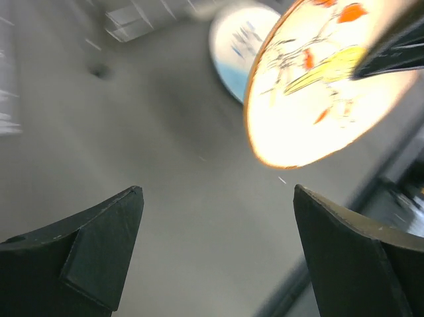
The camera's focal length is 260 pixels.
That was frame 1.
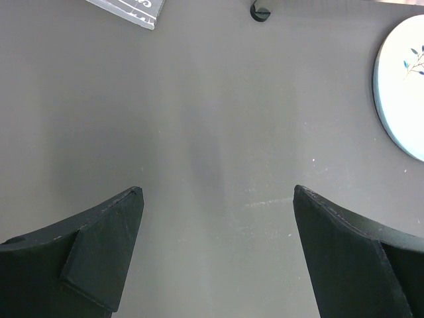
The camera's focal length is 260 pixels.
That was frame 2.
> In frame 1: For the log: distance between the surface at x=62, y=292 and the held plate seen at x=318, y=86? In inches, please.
Somewhere around 9.4 inches.
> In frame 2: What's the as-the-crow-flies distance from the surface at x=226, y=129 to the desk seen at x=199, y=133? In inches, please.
Approximately 1.2 inches.
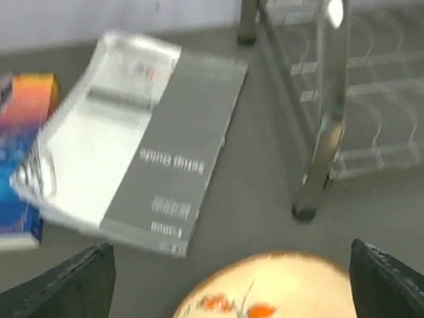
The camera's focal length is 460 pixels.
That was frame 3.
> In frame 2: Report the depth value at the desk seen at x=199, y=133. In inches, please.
Around 10.7 inches.
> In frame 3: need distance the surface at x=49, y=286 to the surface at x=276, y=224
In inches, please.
14.4 inches or so.
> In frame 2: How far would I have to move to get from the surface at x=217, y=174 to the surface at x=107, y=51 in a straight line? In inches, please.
Best guess: 6.5 inches.
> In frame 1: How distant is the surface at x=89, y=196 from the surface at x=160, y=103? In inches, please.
The distance is about 6.2 inches.
